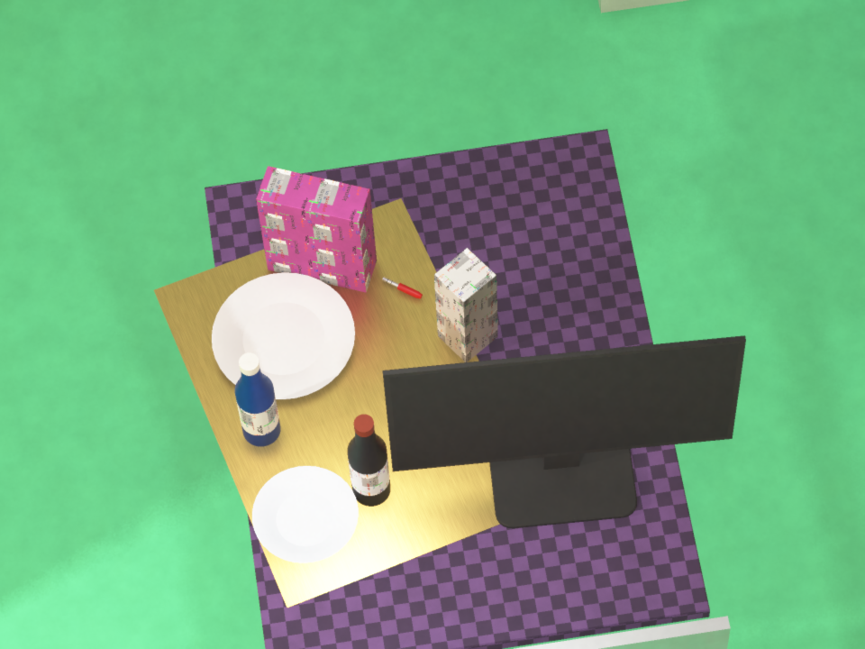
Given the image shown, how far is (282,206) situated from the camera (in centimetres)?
444.1

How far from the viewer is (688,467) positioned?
16.939 feet

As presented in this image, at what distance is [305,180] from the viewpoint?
4454mm

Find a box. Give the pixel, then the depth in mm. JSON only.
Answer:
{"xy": [317, 228], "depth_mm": 4471}

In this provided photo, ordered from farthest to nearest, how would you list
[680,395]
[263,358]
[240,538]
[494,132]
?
[494,132] → [240,538] → [263,358] → [680,395]

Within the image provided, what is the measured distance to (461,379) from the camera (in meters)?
4.130

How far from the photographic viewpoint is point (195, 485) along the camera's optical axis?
5.176m

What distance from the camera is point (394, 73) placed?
5.583 m

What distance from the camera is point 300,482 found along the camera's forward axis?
175.08 inches

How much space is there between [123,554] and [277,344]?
0.730m

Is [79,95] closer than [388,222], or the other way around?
[388,222]

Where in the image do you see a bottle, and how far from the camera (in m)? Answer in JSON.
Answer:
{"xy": [257, 403], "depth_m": 4.364}

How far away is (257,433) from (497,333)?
1.383 ft

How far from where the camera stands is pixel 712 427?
4.346 metres

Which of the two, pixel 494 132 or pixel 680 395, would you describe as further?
pixel 494 132

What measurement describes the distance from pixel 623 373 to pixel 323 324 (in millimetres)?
625

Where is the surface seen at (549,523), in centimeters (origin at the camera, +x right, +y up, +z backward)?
(17.9, -30.6, -440.4)

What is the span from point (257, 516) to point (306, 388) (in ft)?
0.774

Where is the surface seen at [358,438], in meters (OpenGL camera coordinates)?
(-0.111, -0.170, -4.267)
